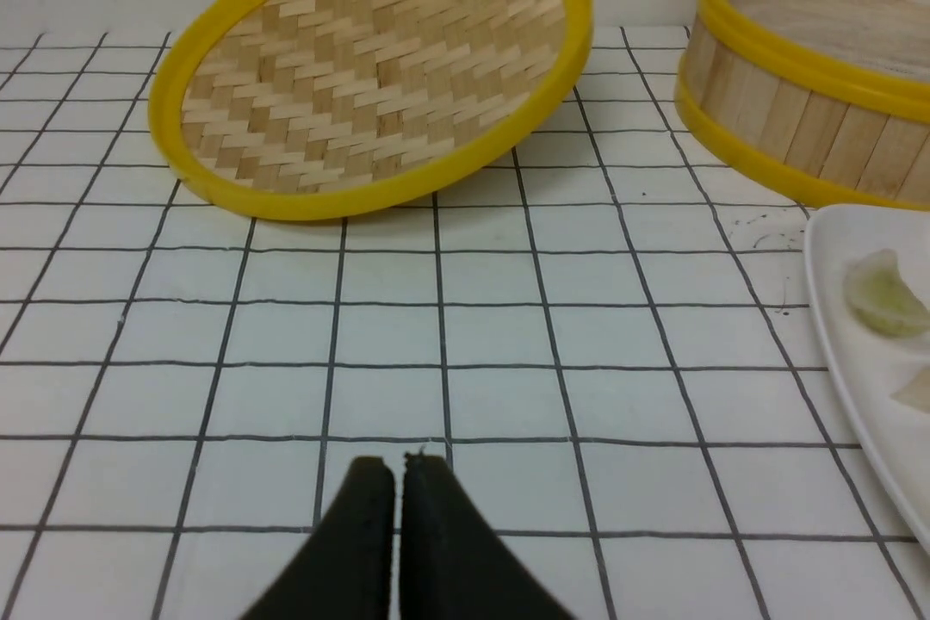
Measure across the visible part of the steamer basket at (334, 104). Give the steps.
Actual span ≈ 21.5 cm
Opposite edges: (149, 110), (553, 110)
Span in the image = 553 - 149 = 404 px
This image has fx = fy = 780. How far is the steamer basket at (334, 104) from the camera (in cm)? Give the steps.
Depth = focal length × actual span / span in the image = 780 × 21.5 / 404 = 41.5 cm
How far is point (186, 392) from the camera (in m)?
0.30
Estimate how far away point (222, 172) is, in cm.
40.2
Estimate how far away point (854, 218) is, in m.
0.36
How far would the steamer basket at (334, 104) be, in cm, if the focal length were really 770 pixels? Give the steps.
Depth = focal length × actual span / span in the image = 770 × 21.5 / 404 = 41.0 cm
